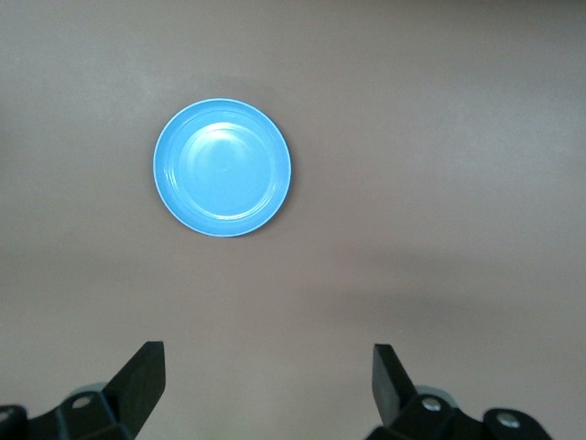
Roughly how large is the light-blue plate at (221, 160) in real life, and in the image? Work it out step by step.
Real span ≈ 19.9 cm
Edge pixels: (222, 98), (222, 236)
Apparent span = 236 - 98 = 138 px
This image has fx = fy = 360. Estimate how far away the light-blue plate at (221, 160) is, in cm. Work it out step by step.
Distance from the camera = focal length × real span / apparent span = 360 × 19.9 / 138 = 51.9 cm
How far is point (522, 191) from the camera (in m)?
0.553
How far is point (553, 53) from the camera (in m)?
0.519
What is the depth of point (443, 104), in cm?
52.7
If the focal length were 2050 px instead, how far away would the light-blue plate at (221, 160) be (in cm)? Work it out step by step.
Distance from the camera = focal length × real span / apparent span = 2050 × 19.9 / 138 = 295.6 cm
